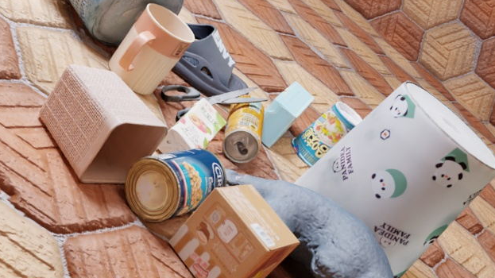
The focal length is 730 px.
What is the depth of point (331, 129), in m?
1.26
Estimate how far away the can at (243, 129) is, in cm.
114.1
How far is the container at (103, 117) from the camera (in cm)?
83.1
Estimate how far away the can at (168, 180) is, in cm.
85.2
